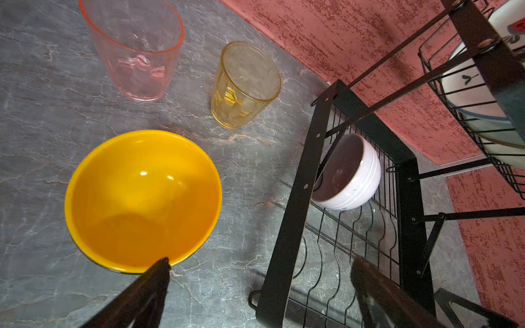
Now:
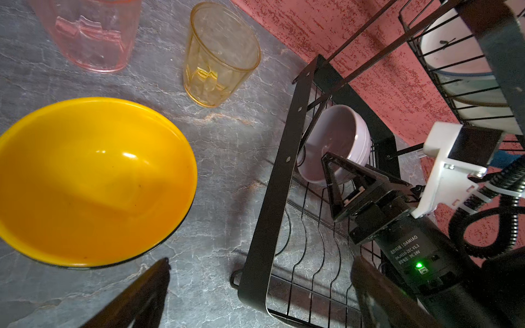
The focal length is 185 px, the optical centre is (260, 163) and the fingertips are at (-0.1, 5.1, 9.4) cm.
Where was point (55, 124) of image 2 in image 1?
[114, 153]
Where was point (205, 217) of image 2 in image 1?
[225, 231]
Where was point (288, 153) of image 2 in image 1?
[306, 179]
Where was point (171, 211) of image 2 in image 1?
[199, 225]
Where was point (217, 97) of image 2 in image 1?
[240, 121]
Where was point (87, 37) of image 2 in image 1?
[138, 77]
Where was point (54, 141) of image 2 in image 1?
[111, 166]
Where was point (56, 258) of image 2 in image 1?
[111, 263]
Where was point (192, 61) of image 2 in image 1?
[221, 92]
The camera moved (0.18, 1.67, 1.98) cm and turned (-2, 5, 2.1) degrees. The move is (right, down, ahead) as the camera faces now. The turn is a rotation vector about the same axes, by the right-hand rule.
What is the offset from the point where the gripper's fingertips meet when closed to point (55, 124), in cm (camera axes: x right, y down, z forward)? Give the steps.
Match in image 1: (114, 153)
Lens distortion: small
Corrected for the turn = (114, 153) rotated by (2, -5, -2.1) degrees = (85, 152)
Disparity in x = 85 - 55 = 30 px
Pixels from centre = 85 - 260 = -175 px
Depth = (focal length * move right - pixels from centre * move ahead) / disparity = (185 * 0.18 - (-175) * 1.98) / 30 = (33.3 - (-346.5)) / 30 = 379.8 / 30 = 12.7 cm
Right of the camera: about -14.1 cm
Down from the camera: about -2.5 cm
Offset = (right, down, depth) - fingertips = (-14.1, -2.5, 12.7) - (-0.1, 5.1, 9.4) = (-14.0, -7.6, 3.3) cm
Between the fingers? no
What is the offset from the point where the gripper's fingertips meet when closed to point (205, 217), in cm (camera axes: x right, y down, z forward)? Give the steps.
Match in image 1: (225, 231)
Lens distortion: small, but non-square pixels can throw off triangulation
Depth by eye: about 22.0 cm
Right of the camera: about -6.5 cm
Down from the camera: about 6.0 cm
Offset = (right, down, depth) - fingertips = (-6.5, 6.0, 22.0) - (-0.1, 5.1, 9.4) = (-6.4, 0.9, 12.6) cm
Between the fingers? no
